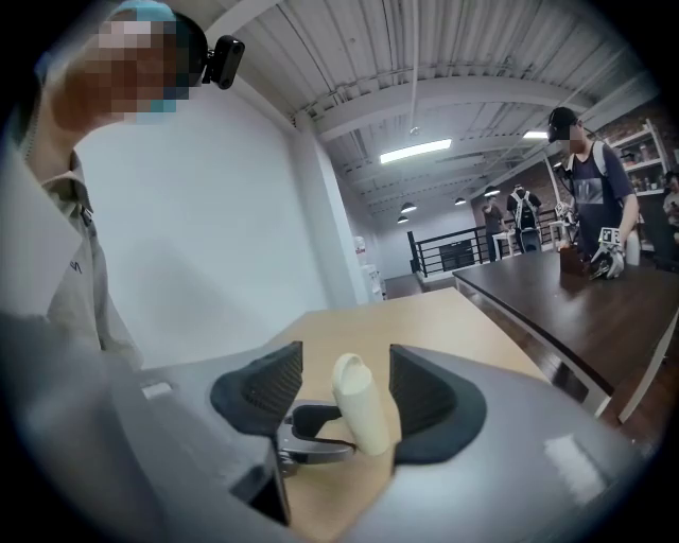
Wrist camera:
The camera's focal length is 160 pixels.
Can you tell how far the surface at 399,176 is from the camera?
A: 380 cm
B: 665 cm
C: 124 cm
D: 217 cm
A
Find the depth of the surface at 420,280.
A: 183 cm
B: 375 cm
B
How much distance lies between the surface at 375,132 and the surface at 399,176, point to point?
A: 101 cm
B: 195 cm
B
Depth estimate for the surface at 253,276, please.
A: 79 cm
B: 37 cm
A
